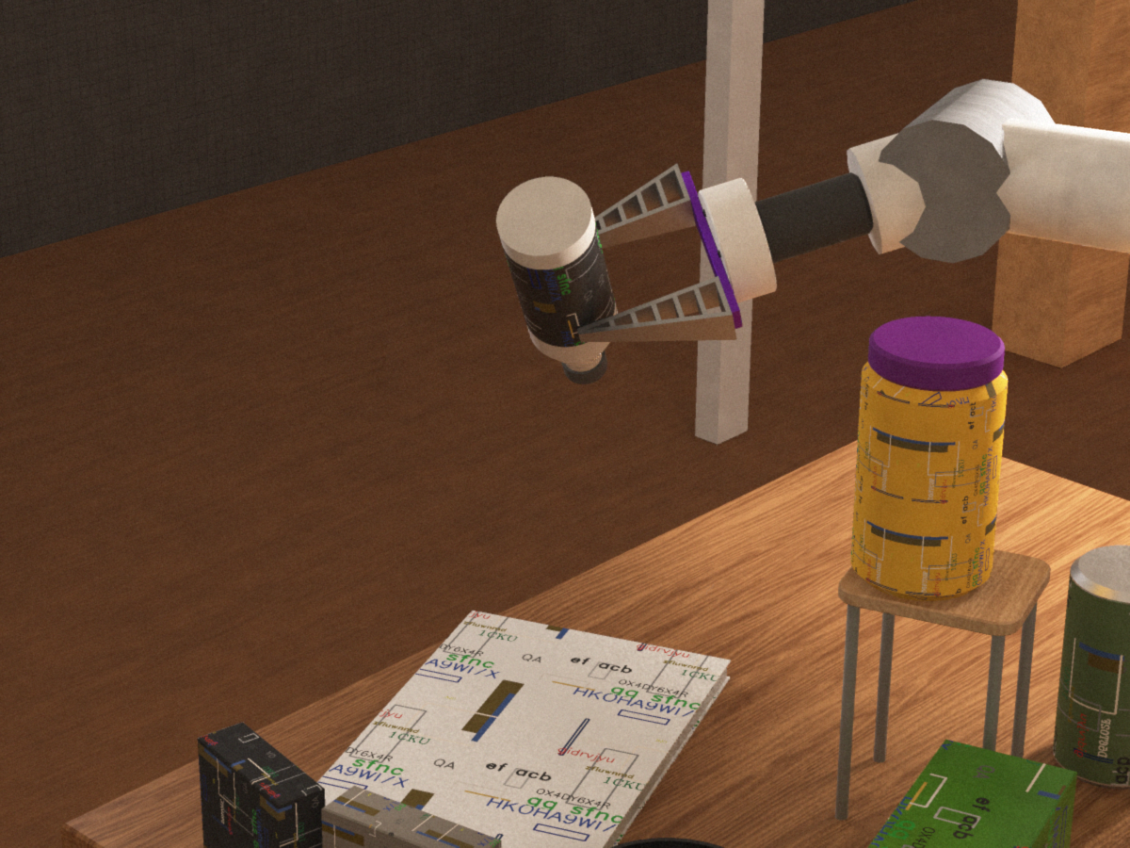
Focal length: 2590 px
Estimate the real-world distance between the jar at pixel <928, 458> and the book at pixel <533, 732>.
approx. 1 foot
is the jar at pixel <928, 458> closer than 9.9 feet to the camera
yes
Tell me if the bottle at pixel <557, 270> is farther away than the spot at pixel <347, 679>.
no
In three-dimensional space, how far apart are the bottle at pixel <557, 270> and the spot at pixel <282, 500>?
approx. 7 feet
Of the spot at pixel <282, 500> and the spot at pixel <971, 708>, which sits deeper in the scene?
the spot at pixel <282, 500>
how far away is the book at pixel <533, 732> from the camera in this shot
approx. 5 feet
